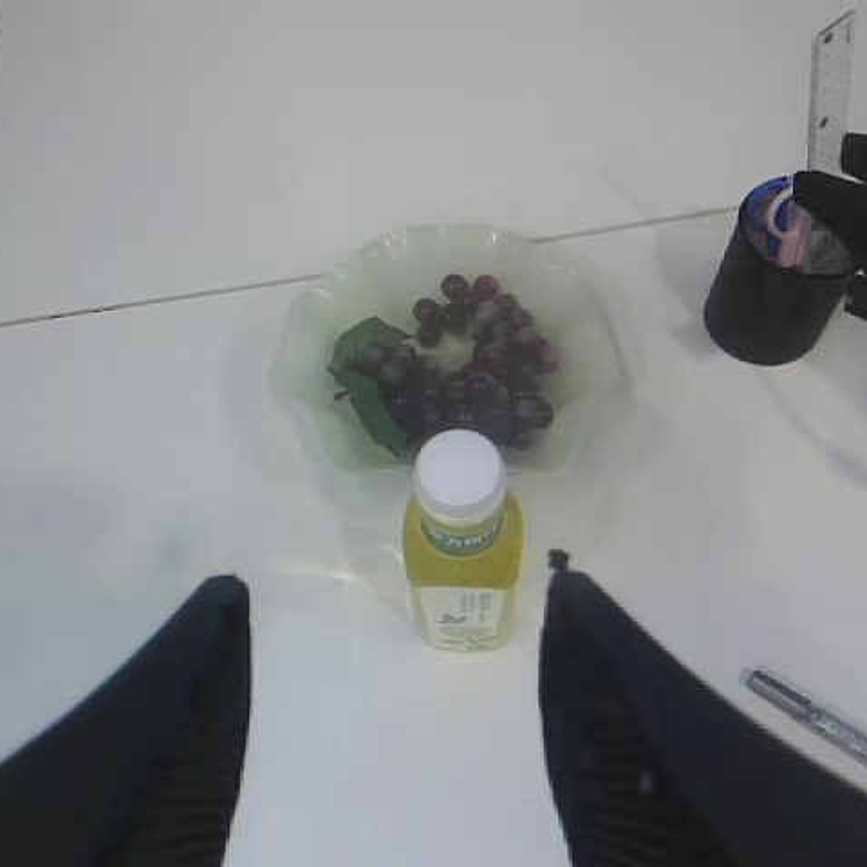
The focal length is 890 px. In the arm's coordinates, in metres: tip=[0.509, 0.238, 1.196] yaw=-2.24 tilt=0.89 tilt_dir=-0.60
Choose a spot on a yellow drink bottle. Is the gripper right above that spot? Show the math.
Yellow drink bottle: at (461, 544)
Where the gripper would land: (442, 856)
Gap right in the picture: about 0.014 m
Gap up in the picture: about 0.119 m
Picture right, in the arm's axes = (cos(yaw), sin(yaw)) = (cos(-2.24), sin(-2.24)) = (-0.620, -0.784)
Picture up, in the arm's axes = (-sin(yaw), cos(yaw)) = (0.784, -0.620)
Move = gap right * picture right + gap up * picture up = 0.014 * (-0.620, -0.784) + 0.119 * (0.784, -0.620) = (0.085, -0.085) m
New position = tip + move = (0.509, 0.238) + (0.085, -0.085) = (0.594, 0.153) m
Length of the move = sqrt(0.085^2 + (-0.085)^2) = 0.120 m
Lined up (within 0.02 m)? 0.120 >= 0.02, so no
